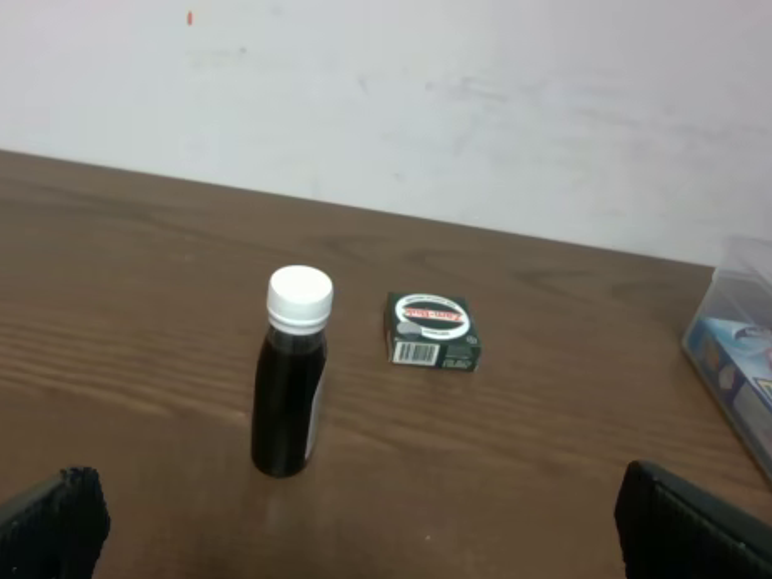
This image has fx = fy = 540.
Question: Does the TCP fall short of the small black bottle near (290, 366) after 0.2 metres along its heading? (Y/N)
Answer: N

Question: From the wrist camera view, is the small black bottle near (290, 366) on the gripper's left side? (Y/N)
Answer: Y

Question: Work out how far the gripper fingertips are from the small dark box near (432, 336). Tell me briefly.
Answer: About 0.291 metres from the small dark box near (432, 336).

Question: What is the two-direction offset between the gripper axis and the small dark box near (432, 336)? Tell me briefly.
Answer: You'd move 0.059 metres to the right and 0.116 metres down.

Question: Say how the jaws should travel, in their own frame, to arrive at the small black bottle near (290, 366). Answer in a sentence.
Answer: The gripper should go 0.027 metres to the left, 0.069 metres down and 0.147 metres forward.

